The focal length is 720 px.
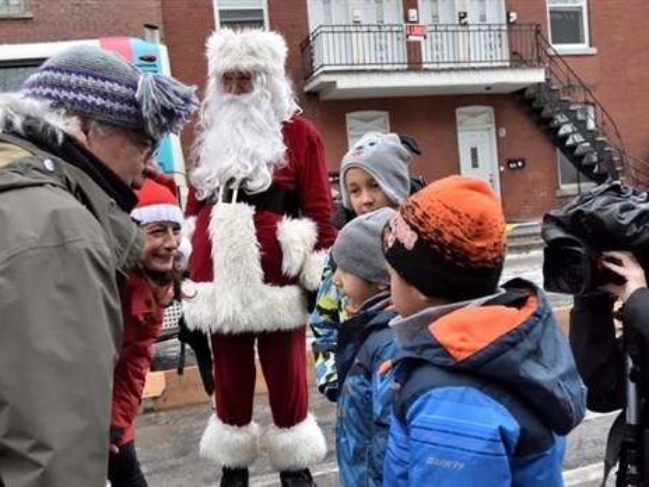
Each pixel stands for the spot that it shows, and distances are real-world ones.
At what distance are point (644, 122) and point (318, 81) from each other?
8.68 meters

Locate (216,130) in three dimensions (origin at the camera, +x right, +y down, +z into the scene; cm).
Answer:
(-56, -58, 369)

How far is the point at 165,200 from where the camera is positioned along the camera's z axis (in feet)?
10.1

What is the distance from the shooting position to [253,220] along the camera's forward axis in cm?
353

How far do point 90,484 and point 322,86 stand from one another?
1456cm

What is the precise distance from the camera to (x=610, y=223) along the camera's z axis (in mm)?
2155

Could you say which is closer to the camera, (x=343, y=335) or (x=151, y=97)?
(x=151, y=97)

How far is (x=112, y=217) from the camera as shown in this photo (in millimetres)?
1565

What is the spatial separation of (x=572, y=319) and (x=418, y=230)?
1027 mm

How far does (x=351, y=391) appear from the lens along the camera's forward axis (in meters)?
2.09

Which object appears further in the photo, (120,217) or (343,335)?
(343,335)

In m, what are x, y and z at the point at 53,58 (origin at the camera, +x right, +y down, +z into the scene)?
(-0.65, -0.44, 1.70)

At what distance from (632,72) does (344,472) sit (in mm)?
18311

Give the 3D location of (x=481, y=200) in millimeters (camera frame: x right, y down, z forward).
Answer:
(375, -102, 1727)

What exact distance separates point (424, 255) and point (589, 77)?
58.1ft

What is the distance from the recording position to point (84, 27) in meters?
13.9

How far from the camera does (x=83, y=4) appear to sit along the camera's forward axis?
13868 mm

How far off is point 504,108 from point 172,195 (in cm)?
1495

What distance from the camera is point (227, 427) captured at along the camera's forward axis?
356cm

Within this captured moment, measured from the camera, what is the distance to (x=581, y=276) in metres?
2.16

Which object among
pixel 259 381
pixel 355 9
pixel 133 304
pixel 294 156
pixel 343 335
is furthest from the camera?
pixel 355 9

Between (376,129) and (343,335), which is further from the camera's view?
(376,129)

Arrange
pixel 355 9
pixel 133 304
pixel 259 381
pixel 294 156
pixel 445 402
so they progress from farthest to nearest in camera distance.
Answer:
1. pixel 355 9
2. pixel 259 381
3. pixel 294 156
4. pixel 133 304
5. pixel 445 402
